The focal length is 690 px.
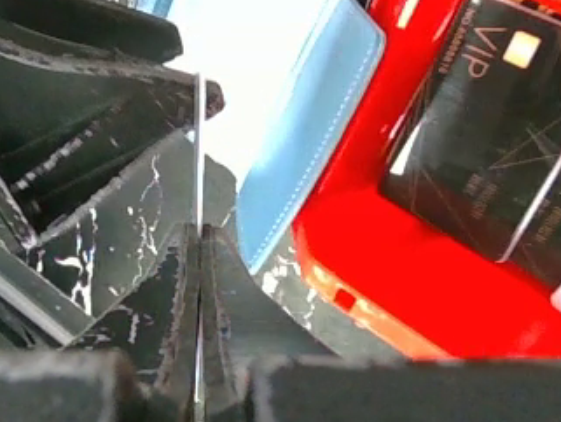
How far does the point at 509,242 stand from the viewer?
262mm

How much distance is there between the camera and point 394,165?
276 millimetres

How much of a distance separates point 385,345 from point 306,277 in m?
0.095

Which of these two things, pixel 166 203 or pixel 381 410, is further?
pixel 166 203

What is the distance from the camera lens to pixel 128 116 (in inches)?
8.51

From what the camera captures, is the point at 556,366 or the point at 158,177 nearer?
the point at 556,366

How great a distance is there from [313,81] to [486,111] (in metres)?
0.066

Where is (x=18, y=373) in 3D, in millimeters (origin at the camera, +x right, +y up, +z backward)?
(-13, -8, -34)

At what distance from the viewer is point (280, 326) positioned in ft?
0.303

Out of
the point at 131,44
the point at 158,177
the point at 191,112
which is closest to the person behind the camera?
the point at 191,112

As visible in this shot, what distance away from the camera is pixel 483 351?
224mm

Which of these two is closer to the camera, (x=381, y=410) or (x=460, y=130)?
(x=381, y=410)

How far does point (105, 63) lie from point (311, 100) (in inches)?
3.69

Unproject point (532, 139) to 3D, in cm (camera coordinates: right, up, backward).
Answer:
(8.8, 2.6, -24.9)

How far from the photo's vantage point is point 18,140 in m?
0.199

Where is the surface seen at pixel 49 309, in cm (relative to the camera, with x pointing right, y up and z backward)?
(-15.1, -6.4, -43.9)

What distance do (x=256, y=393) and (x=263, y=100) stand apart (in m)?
0.279

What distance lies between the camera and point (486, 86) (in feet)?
0.824

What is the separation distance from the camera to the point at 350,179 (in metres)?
0.271

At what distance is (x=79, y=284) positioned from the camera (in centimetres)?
41.7

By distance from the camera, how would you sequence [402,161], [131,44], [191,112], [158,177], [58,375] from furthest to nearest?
[158,177] > [402,161] > [131,44] > [191,112] > [58,375]

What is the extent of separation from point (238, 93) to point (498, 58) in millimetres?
120
